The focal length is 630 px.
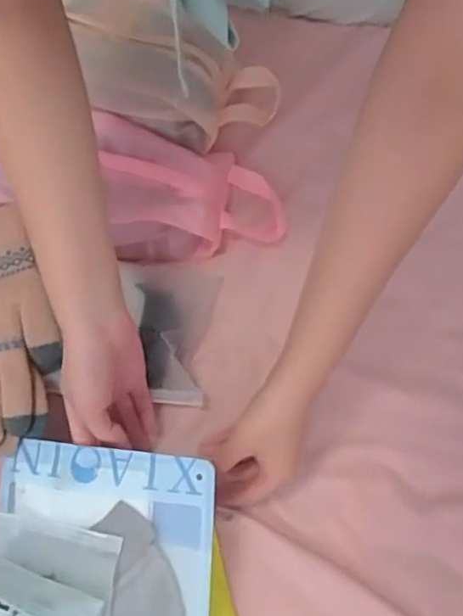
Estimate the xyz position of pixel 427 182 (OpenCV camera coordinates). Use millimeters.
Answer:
(116, -74, 384)

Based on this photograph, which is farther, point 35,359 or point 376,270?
point 35,359

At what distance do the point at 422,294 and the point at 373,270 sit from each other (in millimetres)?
202

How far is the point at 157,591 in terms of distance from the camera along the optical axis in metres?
0.457

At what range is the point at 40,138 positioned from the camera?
397 mm

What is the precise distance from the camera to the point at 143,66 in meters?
0.579

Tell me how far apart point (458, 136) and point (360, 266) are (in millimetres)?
94

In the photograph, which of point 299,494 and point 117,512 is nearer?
point 117,512

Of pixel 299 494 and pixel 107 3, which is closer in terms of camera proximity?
pixel 299 494

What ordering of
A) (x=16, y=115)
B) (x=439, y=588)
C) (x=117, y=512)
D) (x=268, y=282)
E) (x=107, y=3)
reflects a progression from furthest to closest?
(x=107, y=3) > (x=268, y=282) > (x=439, y=588) > (x=117, y=512) > (x=16, y=115)

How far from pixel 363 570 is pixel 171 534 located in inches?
6.79

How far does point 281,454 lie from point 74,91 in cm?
29.3

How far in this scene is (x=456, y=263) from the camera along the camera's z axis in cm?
60.7

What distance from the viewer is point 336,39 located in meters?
0.694

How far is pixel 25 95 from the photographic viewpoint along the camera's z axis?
15.22 inches

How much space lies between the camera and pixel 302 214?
24.02 inches

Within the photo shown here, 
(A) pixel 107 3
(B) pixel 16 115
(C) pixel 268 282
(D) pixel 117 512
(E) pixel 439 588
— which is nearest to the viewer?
(B) pixel 16 115

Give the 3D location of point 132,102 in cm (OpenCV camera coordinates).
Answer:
(-9.1, -18.7, 57.2)

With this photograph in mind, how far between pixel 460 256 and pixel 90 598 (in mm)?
440

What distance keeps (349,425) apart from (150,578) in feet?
0.702

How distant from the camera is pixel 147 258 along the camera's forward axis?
59.0 cm

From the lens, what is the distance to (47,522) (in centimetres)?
48.1

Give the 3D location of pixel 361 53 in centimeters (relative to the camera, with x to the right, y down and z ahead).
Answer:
(13.8, -27.3, 69.2)
